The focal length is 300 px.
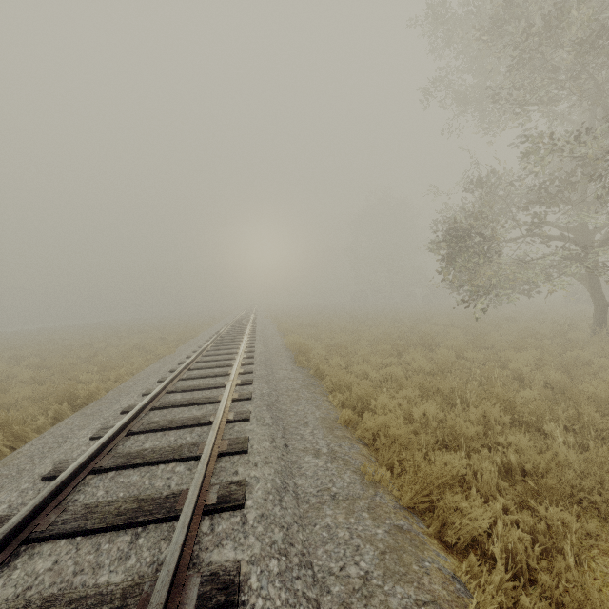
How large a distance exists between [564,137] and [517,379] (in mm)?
6159

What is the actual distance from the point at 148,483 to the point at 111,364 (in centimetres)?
970

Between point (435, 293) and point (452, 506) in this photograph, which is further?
point (435, 293)

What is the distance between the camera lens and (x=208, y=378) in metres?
8.20

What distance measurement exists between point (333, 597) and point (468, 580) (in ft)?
3.98

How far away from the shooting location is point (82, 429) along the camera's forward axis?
5641 millimetres

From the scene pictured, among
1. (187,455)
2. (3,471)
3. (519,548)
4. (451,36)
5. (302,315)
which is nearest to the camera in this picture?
(519,548)

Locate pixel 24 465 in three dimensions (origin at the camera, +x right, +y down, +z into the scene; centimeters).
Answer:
(-410, 236, 445)

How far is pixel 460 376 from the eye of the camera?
8.16 m

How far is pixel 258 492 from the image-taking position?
3289 millimetres

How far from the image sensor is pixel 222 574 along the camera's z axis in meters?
2.28

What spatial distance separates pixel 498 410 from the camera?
17.4 ft

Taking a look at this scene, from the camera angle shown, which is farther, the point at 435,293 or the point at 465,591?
the point at 435,293

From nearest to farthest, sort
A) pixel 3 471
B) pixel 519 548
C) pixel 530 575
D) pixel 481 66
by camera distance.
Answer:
1. pixel 530 575
2. pixel 519 548
3. pixel 3 471
4. pixel 481 66

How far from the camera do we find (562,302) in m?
28.9

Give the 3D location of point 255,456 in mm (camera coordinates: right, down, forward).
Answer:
(-650, 2013, 4039)

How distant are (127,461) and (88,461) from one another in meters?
0.45

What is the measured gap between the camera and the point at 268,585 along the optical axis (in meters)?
2.24

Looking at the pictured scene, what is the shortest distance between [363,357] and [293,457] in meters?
6.79

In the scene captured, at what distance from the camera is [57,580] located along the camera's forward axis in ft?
7.75

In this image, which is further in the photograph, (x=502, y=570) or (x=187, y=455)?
(x=187, y=455)

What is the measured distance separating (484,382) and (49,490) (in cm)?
849
